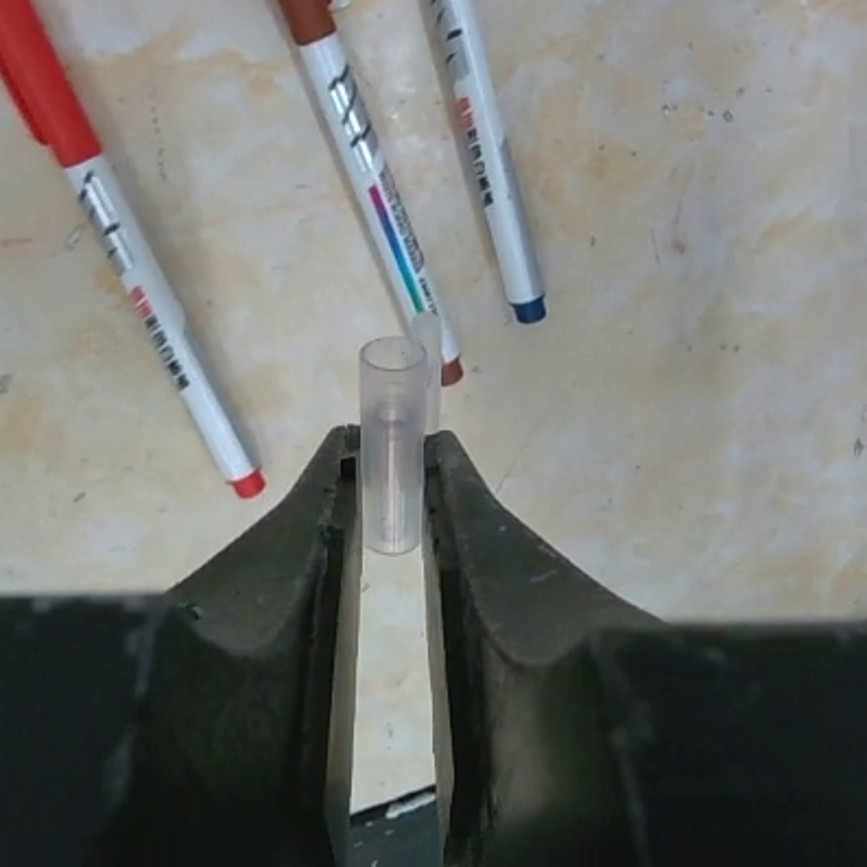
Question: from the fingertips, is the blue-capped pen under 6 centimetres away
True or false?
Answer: False

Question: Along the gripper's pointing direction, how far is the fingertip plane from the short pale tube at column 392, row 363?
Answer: 1.0 centimetres

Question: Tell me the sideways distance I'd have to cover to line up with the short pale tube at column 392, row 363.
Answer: 0.1 centimetres to the left

